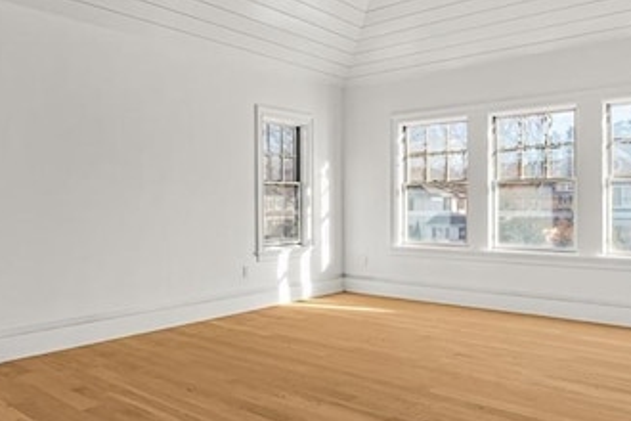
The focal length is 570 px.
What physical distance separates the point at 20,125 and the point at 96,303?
153 centimetres

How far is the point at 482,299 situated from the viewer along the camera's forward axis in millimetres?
6369

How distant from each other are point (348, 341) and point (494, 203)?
2572mm

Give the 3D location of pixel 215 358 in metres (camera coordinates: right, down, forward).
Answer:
(-0.74, 1.07, 4.07)

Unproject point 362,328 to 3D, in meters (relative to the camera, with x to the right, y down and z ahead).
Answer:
(0.37, 1.03, 5.20)

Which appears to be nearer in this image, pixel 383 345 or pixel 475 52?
pixel 383 345

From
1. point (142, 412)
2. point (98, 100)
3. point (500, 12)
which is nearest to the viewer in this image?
point (142, 412)

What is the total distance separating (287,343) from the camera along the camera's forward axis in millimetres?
4573

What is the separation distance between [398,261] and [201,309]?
257 centimetres

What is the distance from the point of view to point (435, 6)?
5587mm

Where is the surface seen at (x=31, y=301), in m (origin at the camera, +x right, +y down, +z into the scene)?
(-2.10, 0.67, 3.95)

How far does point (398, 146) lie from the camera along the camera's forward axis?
6924 millimetres

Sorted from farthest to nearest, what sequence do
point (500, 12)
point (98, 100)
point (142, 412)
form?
point (500, 12) > point (98, 100) > point (142, 412)

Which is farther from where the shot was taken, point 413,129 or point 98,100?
point 413,129

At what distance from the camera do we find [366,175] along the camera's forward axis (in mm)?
7125

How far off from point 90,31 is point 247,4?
138 cm

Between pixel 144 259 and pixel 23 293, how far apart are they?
114 centimetres

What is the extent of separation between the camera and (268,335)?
4.82 m

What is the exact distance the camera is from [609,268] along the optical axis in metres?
5.73

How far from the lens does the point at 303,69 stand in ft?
21.3

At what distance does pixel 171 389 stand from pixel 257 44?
11.6ft

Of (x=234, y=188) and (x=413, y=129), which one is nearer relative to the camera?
(x=234, y=188)

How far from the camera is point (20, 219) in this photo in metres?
3.87
